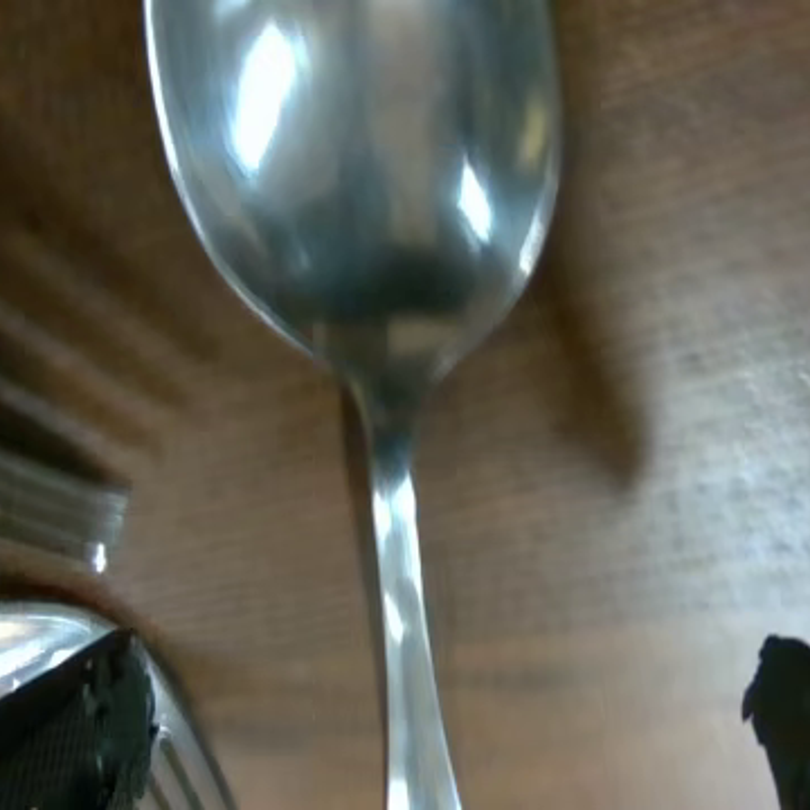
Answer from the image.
Prompt: to bring the metal utensil at [14, 637] to the spoon at [358, 113], closer to camera or farther from camera?
Response: Closer

Prompt: For the metal utensil at [14, 637], the stationary target, which direction must the spoon at [358, 113] be moved horizontally in the image?
Response: Left

Prompt: Relative to the photo, should the metal utensil at [14, 637] be pushed down or up so it arrives at the spoon at [358, 113]?
Response: Up

